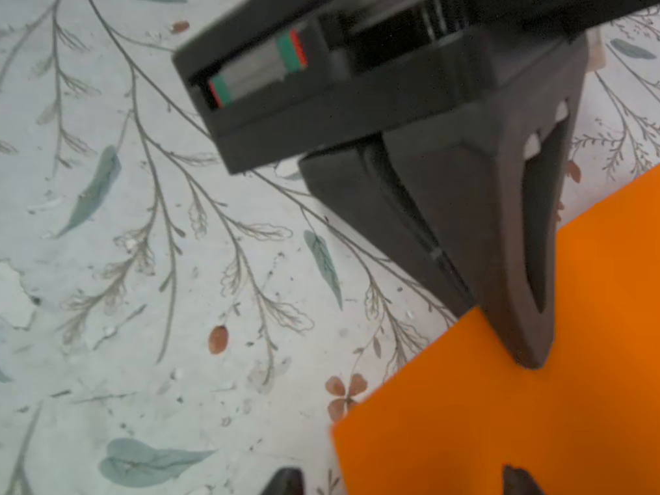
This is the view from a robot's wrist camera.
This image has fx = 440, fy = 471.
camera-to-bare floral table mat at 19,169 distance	15.9 cm
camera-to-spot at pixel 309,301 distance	14.7 cm
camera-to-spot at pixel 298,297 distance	14.7 cm
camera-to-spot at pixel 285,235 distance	15.7 cm
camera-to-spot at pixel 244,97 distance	9.0 cm
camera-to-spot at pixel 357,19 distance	7.2 cm
